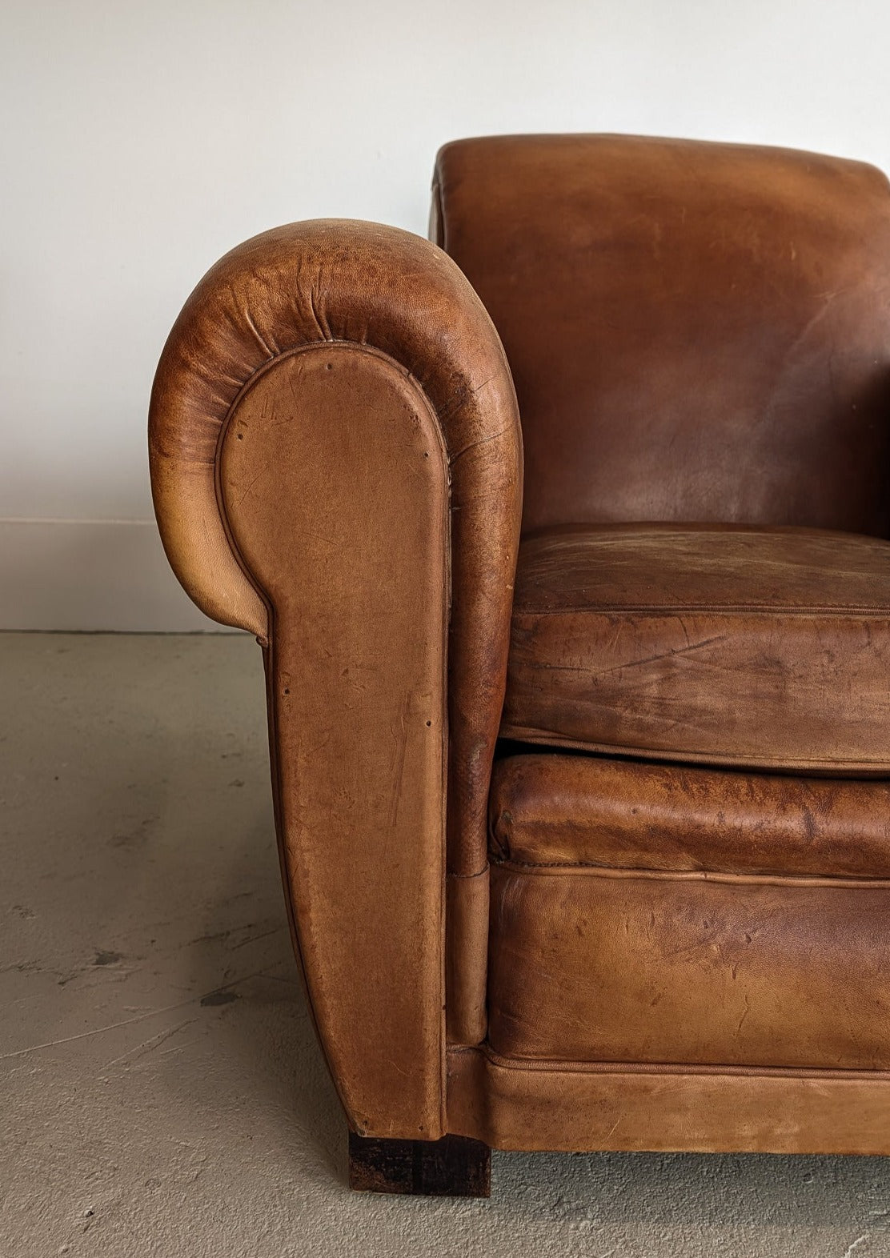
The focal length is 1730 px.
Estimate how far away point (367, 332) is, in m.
0.95
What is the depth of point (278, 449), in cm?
97.1
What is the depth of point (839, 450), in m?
1.47
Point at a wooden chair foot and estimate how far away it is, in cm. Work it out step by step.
Pixel: (419, 1167)
Opposite edges: (349, 1163), (490, 1170)
Size in pixels = √((490 - 349)² + (1170 - 1163)²) = 141 px
Actual size ≈ 9.0 cm
Distance from the camera = focal length · actual size / size in pixels = 1730 · 9.0 / 141 = 110.4 cm
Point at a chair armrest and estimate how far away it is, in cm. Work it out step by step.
Pixel: (358, 598)
Opposite edges: (320, 220), (408, 1132)
Size in pixels = √((408 - 320)² + (1132 - 220)²) = 916 px
Actual size ≈ 52.4 cm
Distance from the camera = focal length · actual size / size in pixels = 1730 · 52.4 / 916 = 99.0 cm
